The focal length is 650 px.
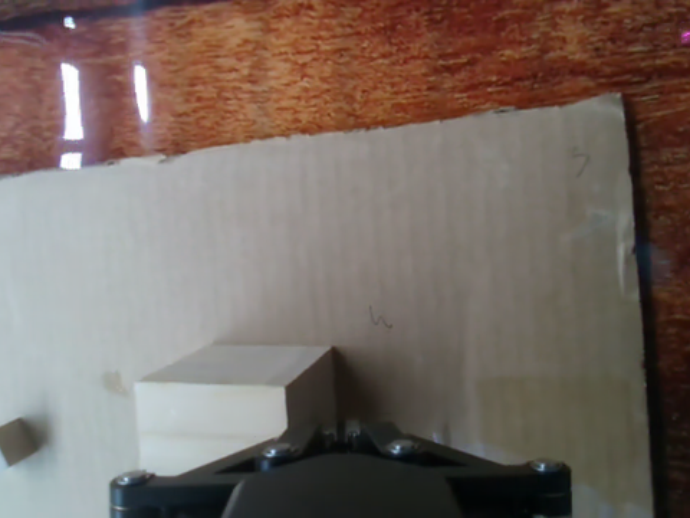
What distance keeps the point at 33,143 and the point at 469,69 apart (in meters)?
0.211

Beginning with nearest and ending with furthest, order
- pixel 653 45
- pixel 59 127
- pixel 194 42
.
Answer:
pixel 653 45
pixel 194 42
pixel 59 127

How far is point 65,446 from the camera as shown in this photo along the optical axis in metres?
0.323

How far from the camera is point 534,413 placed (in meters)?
0.261

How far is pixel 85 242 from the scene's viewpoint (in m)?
0.310

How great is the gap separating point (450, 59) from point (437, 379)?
0.131 metres

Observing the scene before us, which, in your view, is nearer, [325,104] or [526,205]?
[526,205]

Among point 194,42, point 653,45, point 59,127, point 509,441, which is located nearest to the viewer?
point 653,45

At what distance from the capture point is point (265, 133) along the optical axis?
11.33 inches

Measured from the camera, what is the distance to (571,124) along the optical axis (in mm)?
249

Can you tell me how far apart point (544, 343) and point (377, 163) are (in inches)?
3.90

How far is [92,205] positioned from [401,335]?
158mm

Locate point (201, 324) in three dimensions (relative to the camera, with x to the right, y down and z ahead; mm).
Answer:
(-65, 30, 297)

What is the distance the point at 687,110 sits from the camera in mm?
240

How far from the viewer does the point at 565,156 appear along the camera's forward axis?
0.821 feet

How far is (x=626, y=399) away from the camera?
25.2 cm

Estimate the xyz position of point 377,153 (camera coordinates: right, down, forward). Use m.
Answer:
(0.013, -0.044, 0.270)

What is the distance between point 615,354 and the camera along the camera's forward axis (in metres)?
0.251

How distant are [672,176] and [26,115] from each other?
29.0cm

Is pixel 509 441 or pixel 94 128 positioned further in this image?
pixel 94 128

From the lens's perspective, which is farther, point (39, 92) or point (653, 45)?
point (39, 92)

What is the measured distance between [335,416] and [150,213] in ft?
0.409

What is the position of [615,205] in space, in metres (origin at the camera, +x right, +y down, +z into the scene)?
(0.103, -0.021, 0.247)
